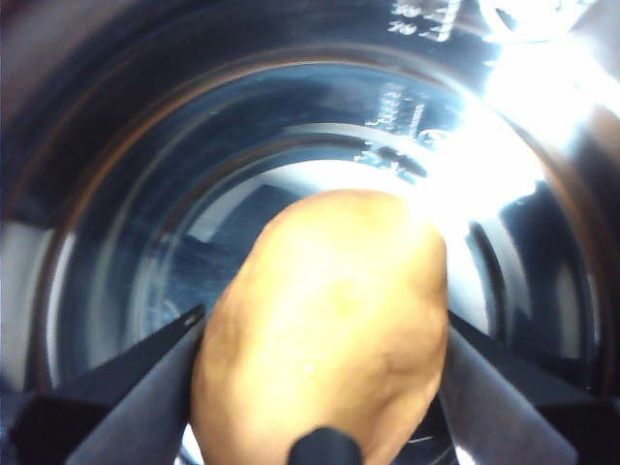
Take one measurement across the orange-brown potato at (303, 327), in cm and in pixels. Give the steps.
Real size ≈ 5.6 cm
Opposite edges: (205, 327), (448, 327)
Size in the image = 448 − 205 = 243 px
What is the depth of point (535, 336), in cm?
13.1
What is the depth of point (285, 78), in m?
0.13
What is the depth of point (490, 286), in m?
0.14
